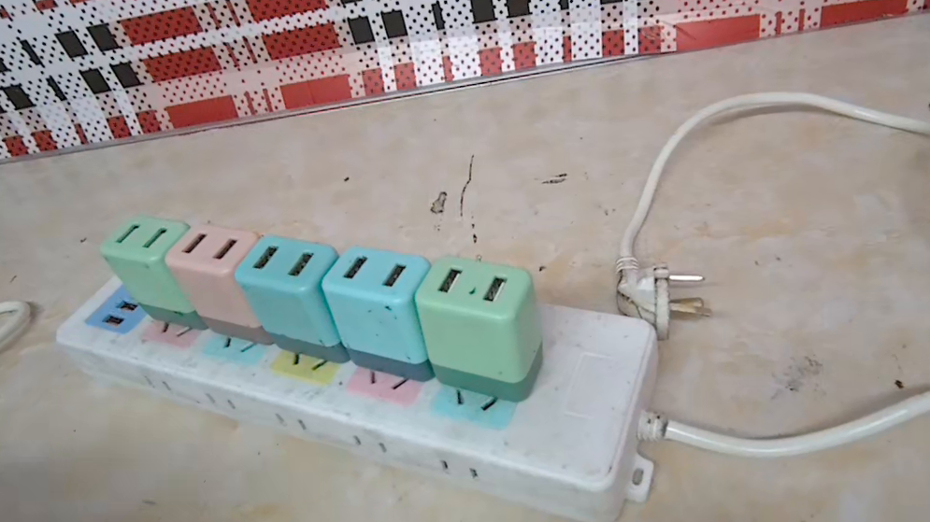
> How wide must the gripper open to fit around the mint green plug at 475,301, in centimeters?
4.6 cm
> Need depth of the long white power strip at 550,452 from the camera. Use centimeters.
23.0 cm
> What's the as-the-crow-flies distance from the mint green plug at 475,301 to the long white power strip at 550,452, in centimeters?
5.9 cm
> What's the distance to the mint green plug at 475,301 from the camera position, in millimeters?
223 mm
